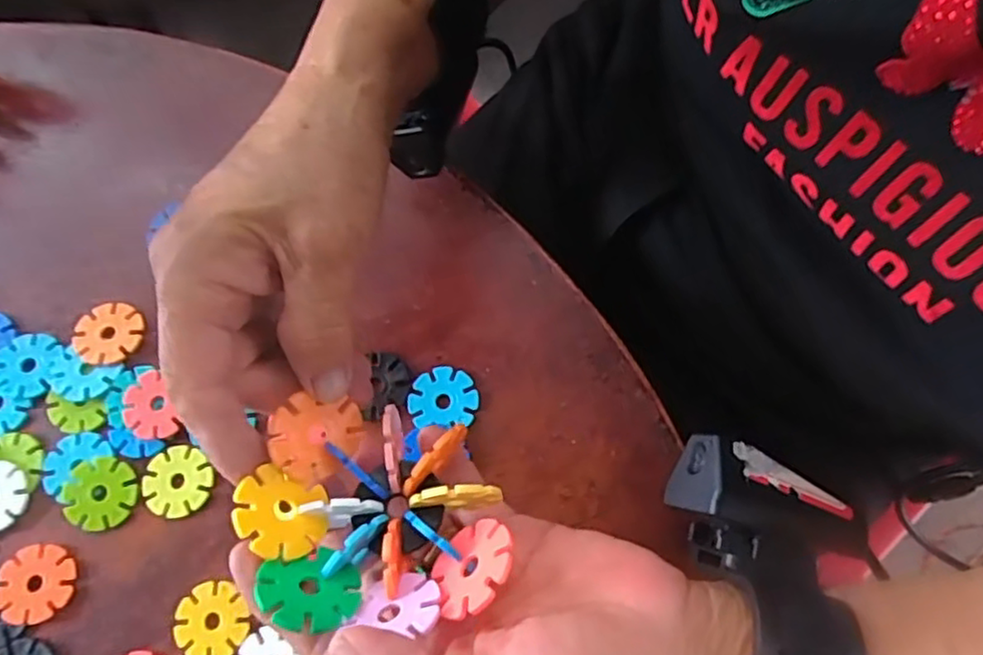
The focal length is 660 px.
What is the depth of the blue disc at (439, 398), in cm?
30.5
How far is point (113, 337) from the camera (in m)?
0.31
